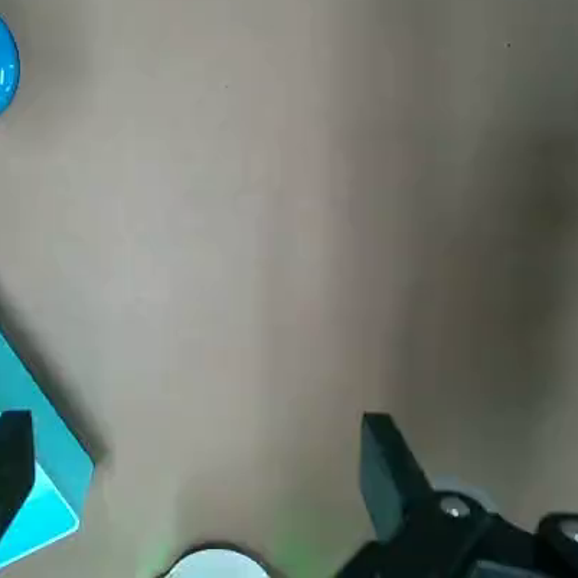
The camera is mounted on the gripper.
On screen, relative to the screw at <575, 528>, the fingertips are higher.
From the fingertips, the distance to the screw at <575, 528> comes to 4 inches.
